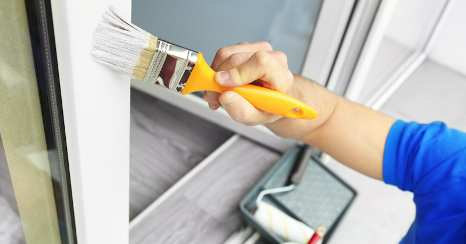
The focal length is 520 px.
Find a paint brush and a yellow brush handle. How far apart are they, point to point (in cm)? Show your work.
Paint brush: at (176, 66), depth ≈ 48.6 cm
Yellow brush handle: at (249, 93), depth ≈ 54.0 cm
Gap across the image ≈ 7.3 cm
Depth gap = 54.0 - 48.6 = 5.4 cm
Straight-line distance = √(gap across the image² + depth gap²) = √(7.3² + 5.4²) = 9.1 cm
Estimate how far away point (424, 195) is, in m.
0.679
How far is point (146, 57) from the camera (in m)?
0.484
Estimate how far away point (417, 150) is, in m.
0.696
